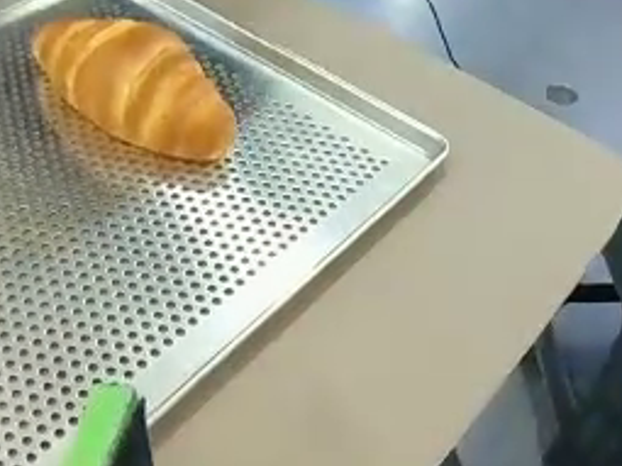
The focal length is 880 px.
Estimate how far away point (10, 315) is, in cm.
37.3
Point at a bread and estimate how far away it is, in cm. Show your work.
Position in the image: (128, 71)
Endpoints: (111, 135), (164, 31)
Span in the image = sqrt((164 - 111)^2 + (135 - 31)^2) = 117 px
Real span ≈ 6.4 cm
Depth = focal length * real span / span in the image = 880 * 6.4 / 117 = 48.1 cm
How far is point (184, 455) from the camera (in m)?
0.340
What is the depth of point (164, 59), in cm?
46.1
